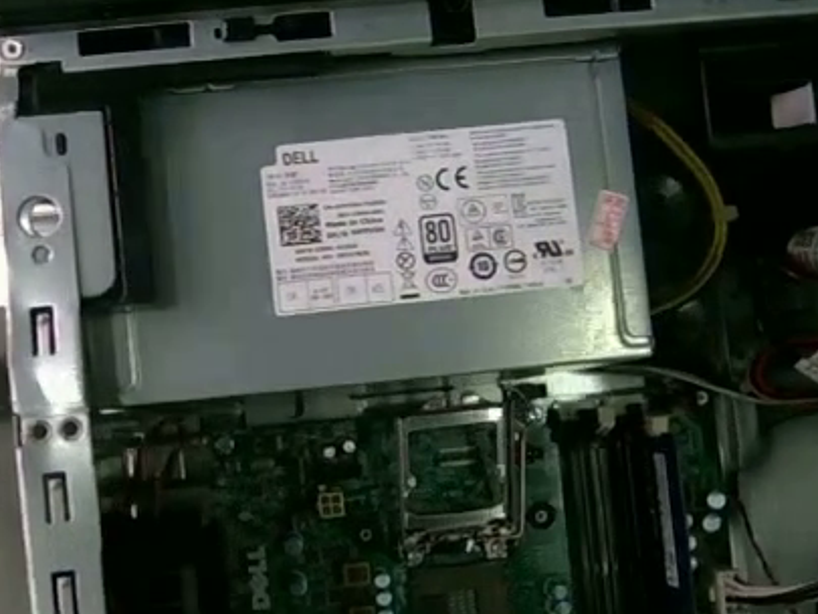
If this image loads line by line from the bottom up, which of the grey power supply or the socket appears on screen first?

The socket.

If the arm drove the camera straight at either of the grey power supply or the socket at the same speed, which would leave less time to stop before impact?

The grey power supply.

